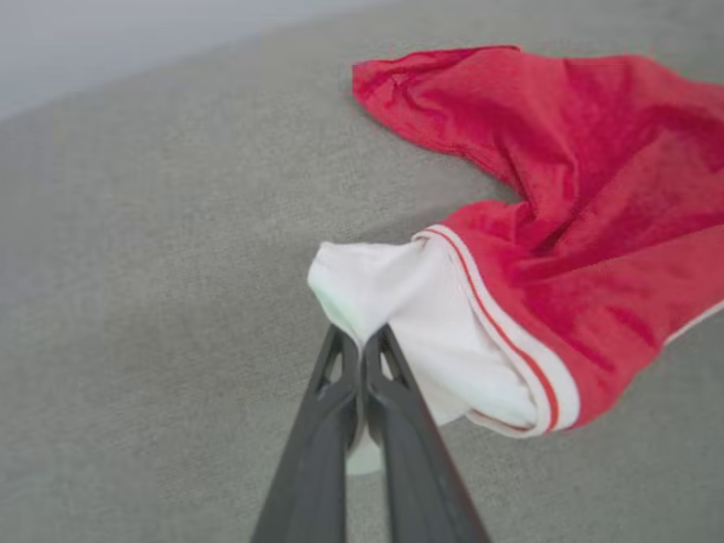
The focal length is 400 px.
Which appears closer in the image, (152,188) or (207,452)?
(207,452)

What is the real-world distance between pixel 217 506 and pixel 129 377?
0.320ft

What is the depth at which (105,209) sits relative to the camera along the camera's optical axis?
289 millimetres

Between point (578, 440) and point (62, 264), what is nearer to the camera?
point (578, 440)

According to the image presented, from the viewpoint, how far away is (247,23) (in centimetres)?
41.1

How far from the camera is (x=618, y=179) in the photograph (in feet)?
0.809

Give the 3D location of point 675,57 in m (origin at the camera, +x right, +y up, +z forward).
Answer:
(0.250, 0.171, 0.304)

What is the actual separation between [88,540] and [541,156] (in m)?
0.371

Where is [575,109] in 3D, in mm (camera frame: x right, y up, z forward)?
(146, 111, 268)

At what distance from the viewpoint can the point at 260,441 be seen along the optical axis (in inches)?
9.33

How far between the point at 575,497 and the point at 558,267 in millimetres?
134

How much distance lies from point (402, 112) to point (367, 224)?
9.0 cm

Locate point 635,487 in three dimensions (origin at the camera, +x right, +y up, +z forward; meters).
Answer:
(0.160, -0.127, 0.227)

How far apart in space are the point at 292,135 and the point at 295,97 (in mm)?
36

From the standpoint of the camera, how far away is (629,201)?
0.239 m

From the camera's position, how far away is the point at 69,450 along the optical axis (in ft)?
0.801

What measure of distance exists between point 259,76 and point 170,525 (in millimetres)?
319

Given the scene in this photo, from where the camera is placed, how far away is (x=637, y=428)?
23.1cm

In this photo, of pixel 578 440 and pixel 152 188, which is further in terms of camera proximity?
pixel 152 188

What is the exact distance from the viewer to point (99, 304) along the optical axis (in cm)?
26.7

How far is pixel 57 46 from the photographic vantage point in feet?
1.270
